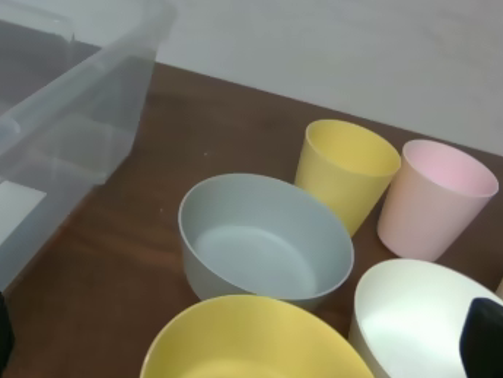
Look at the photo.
If we want the yellow cup located at <338, 181> and the pink cup located at <442, 189> less likely to touch, which way should the yellow cup located at <338, 181> be nudged sideways in the picture, right or left? Format: JSON

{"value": "left"}

Would a person facing the camera see the pink cup located at <442, 189> to the left of the yellow cup located at <338, 181>? Format: JSON

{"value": "yes"}

